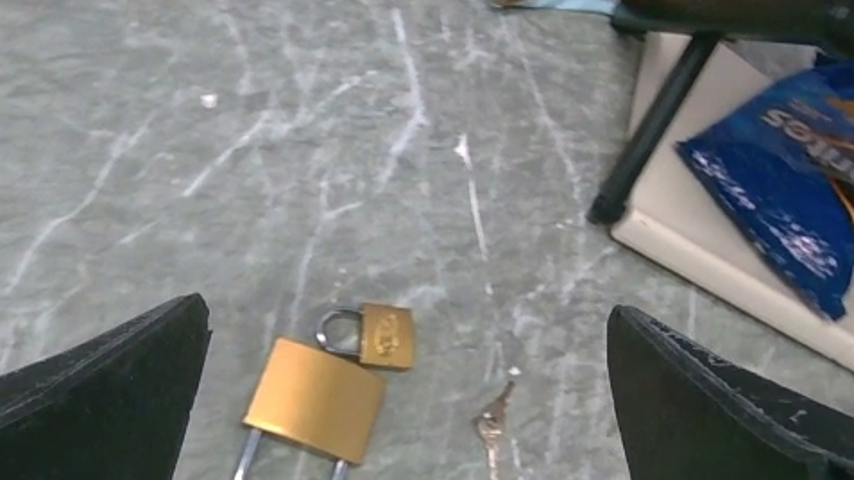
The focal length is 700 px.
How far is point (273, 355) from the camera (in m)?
0.376
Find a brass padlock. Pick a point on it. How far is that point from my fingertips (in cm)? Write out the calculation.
Where the fingertips would meet: pixel (404, 317), depth ≈ 14.9 cm
Brass padlock: pixel (385, 326), depth ≈ 41.4 cm
Ahead = object depth - fingertip depth = 41.4 - 14.9 = 26.5 cm
Right of the fingertips ≈ -2.2 cm
Down from the fingertips ≈ 3.7 cm
Straight-line distance = √(ahead² + right² + down²) = √(26.5² + (-2.2)² + 3.7²) = 26.8 cm
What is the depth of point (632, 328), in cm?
12.9
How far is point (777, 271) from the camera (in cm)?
55.0
